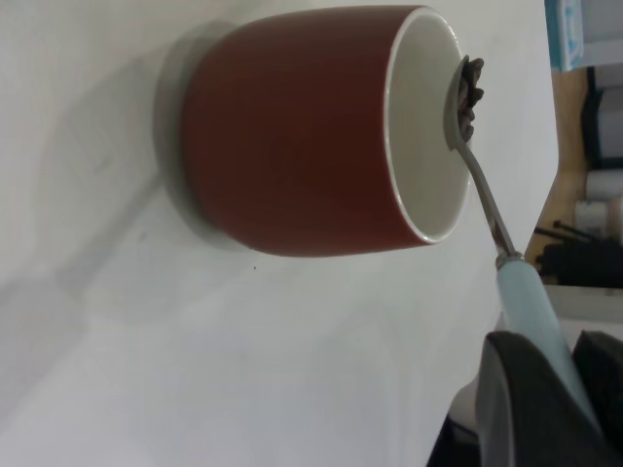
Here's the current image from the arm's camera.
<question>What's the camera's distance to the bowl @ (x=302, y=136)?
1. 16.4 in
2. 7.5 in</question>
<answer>2</answer>
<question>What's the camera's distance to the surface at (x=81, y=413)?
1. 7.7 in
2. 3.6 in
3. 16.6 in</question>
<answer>1</answer>
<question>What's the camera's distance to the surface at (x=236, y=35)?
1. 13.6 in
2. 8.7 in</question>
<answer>2</answer>
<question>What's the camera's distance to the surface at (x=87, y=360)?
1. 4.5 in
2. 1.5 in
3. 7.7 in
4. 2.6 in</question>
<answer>3</answer>
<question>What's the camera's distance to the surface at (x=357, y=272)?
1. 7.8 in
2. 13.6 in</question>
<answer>2</answer>
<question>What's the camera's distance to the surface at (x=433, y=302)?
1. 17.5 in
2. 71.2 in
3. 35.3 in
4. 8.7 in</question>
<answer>1</answer>
